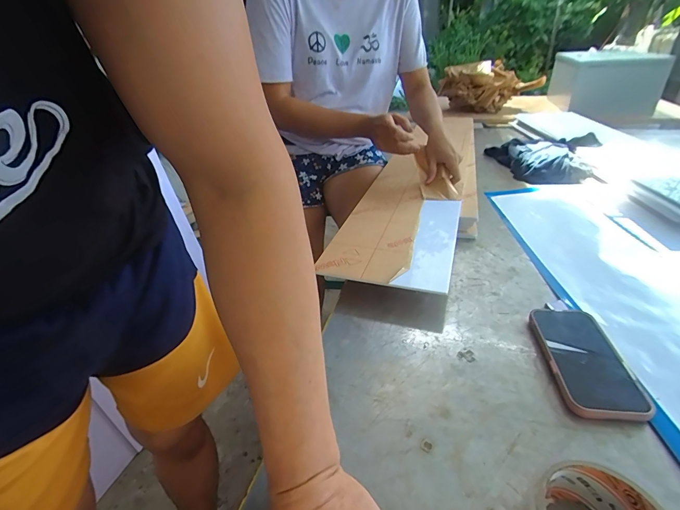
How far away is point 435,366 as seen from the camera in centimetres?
41.6

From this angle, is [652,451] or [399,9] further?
[399,9]

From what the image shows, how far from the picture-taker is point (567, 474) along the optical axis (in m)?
0.272

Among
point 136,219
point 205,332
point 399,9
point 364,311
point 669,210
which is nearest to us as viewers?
point 136,219

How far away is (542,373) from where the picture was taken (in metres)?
0.395

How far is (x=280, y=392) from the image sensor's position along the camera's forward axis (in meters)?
0.263

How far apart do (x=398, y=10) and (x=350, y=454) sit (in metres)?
0.953

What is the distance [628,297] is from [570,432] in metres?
0.253

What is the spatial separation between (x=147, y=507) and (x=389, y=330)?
3.203 feet

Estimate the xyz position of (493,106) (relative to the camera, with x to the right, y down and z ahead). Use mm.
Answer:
(657, -633, 1504)

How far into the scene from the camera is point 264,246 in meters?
0.257

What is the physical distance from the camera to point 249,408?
4.020ft

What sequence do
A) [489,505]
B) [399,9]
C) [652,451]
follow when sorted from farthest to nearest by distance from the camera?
1. [399,9]
2. [652,451]
3. [489,505]

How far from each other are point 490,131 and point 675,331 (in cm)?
122.9

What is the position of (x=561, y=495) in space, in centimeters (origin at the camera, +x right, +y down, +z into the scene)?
(18.1, 19.7, 28.8)

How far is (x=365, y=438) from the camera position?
13.69 inches

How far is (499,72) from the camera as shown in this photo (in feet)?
4.661

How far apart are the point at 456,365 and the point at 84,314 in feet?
1.423

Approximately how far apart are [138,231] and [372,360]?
322 millimetres

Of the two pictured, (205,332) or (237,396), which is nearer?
(205,332)

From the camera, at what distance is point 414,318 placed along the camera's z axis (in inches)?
19.06

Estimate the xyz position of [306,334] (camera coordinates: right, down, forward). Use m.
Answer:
(-0.026, 0.062, 0.276)

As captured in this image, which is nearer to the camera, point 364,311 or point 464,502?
point 464,502
